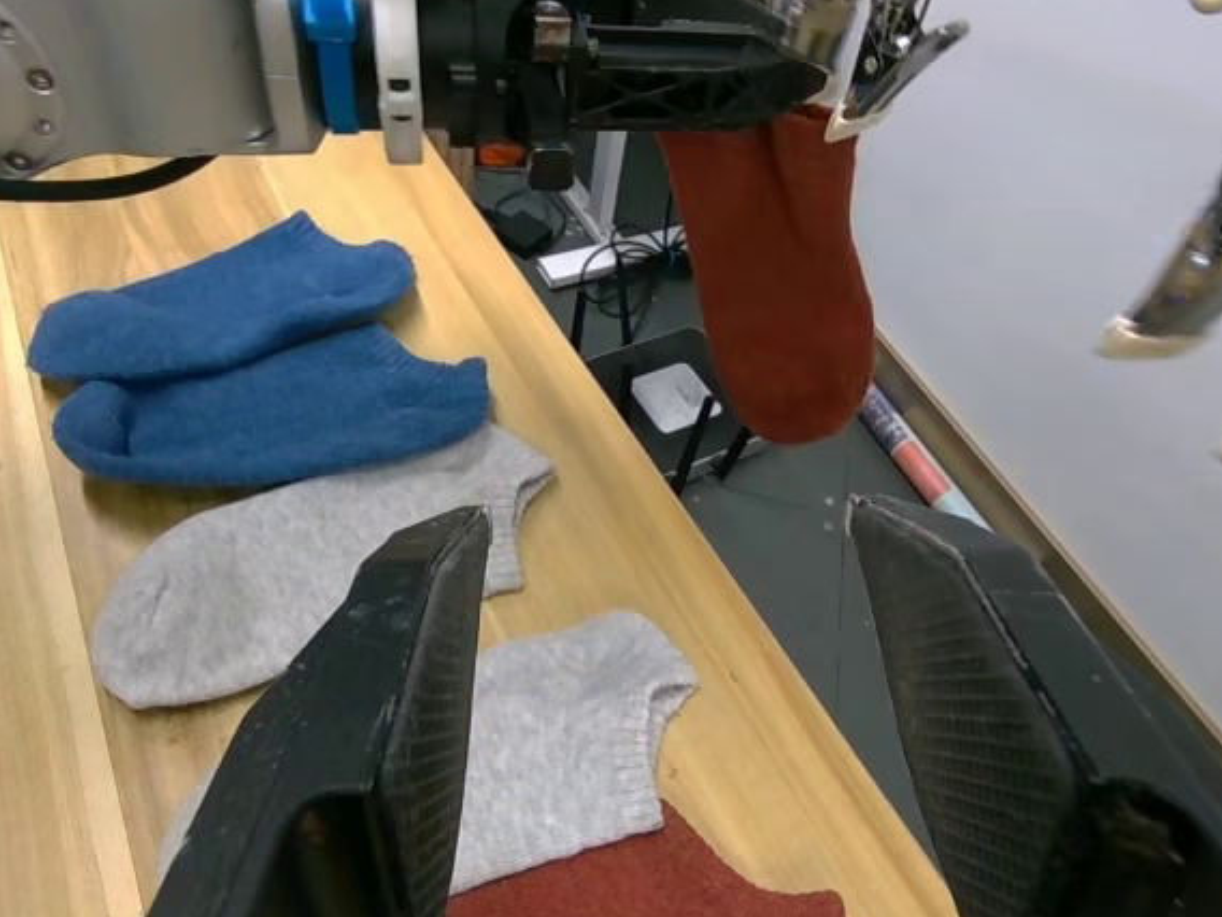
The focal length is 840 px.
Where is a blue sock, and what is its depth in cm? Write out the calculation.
Location: (291, 285)
Edge pixels: (39, 372), (395, 243)
Apparent size = √((395 - 39)² + (372 - 243)²) = 379 px
Physical size ≈ 18.0 cm
Depth = focal length × physical size / apparent size = 840 × 18.0 / 379 = 39.9 cm
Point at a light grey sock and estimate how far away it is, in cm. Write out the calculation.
Location: (573, 704)
Edge pixels: (565, 855), (593, 620)
Apparent size = √((593 - 565)² + (855 - 620)²) = 237 px
Physical size ≈ 8.5 cm
Depth = focal length × physical size / apparent size = 840 × 8.5 / 237 = 30.1 cm
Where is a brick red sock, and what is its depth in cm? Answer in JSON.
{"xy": [764, 192], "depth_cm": 29.2}
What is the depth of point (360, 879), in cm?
6.0
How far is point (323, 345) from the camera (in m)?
0.41
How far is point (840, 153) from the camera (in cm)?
27.4
